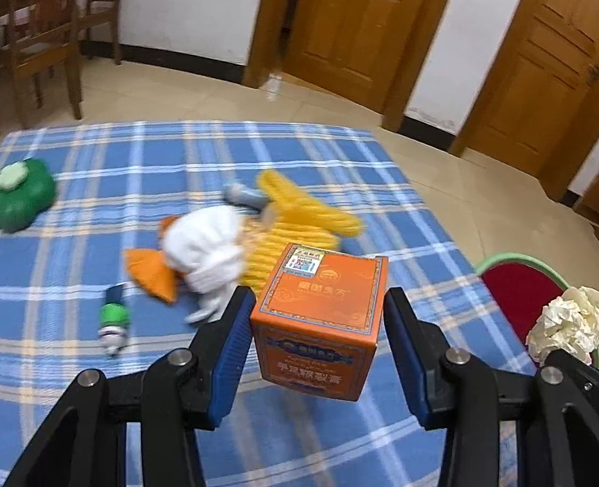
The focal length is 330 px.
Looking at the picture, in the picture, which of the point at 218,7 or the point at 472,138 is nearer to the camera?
the point at 218,7

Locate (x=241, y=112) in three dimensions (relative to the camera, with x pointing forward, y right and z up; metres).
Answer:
(1.607, -0.317, 0.682)

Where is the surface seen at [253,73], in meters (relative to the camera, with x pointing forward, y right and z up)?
(1.783, -0.297, 1.025)

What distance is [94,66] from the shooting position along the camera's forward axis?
1.742 meters

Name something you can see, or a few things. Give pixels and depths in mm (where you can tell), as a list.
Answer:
- orange scrap (152, 271): 228 mm
- yellow foam net (298, 231)
- small green-white bottle (114, 320): 193 mm
- blue plaid table (35, 364)
- orange box (322, 319): 107 mm
- green flower-shaped container (17, 202)

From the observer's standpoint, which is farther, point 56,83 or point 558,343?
point 56,83

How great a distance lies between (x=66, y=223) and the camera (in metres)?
0.253

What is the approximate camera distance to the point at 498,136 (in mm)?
1851

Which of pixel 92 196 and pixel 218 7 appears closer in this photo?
pixel 92 196

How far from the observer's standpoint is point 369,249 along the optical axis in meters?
0.313

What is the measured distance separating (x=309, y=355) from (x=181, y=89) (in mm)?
1951

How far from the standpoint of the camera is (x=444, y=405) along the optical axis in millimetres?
63

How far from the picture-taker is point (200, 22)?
159.5 centimetres

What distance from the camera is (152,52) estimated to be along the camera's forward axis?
177.7 centimetres

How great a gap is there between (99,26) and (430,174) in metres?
2.468

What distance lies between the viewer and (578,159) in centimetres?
156.4

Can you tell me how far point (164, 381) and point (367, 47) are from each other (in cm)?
213.5

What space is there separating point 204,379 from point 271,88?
207.8cm
